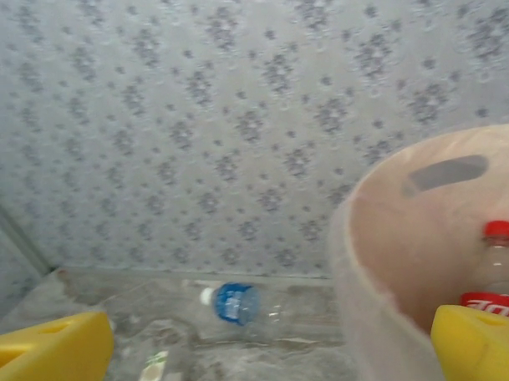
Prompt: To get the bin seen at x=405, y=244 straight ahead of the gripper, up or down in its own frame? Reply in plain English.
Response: For pointing at the bin seen at x=405, y=244, the required vertical shift in gripper coordinates is down.

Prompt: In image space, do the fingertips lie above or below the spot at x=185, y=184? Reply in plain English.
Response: In the picture, the fingertips are below the spot at x=185, y=184.

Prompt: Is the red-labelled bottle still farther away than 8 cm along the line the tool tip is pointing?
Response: Yes.

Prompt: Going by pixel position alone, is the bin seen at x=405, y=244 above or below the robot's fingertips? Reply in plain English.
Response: The bin seen at x=405, y=244 appears above the robot's fingertips in the image.

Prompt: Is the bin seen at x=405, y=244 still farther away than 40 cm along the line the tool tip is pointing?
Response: No.

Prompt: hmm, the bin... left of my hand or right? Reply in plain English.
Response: To grasp the bin, the jaws have to slide right.

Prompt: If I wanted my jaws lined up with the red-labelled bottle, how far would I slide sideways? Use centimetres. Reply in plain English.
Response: Centering the tool tip on the red-labelled bottle calls for a sideways translation of 23.7 cm to the right.

